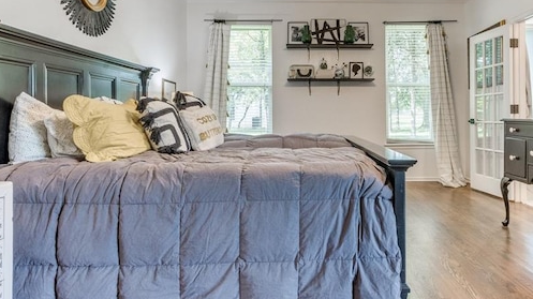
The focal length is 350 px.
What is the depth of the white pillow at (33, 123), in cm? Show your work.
Endpoints: (24, 92), (11, 163)
Real span ≈ 35.7 cm
Span in the image = √((24 - 11)² + (163 - 92)²) = 72 px
Distance from the camera = focal length · real span / span in the image = 350 · 35.7 / 72 = 173.5 cm
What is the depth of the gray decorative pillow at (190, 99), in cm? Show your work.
Endpoints: (173, 99), (206, 105)
Real span ≈ 26.2 cm
Span in the image = √((206 - 173)² + (105 - 99)²) = 34 px
Distance from the camera = focal length · real span / span in the image = 350 · 26.2 / 34 = 269.7 cm
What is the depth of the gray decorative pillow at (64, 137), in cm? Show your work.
Endpoints: (55, 111), (70, 157)
Real span ≈ 24.5 cm
Span in the image = √((70 - 55)² + (157 - 111)²) = 48 px
Distance from the camera = focal length · real span / span in the image = 350 · 24.5 / 48 = 178.6 cm
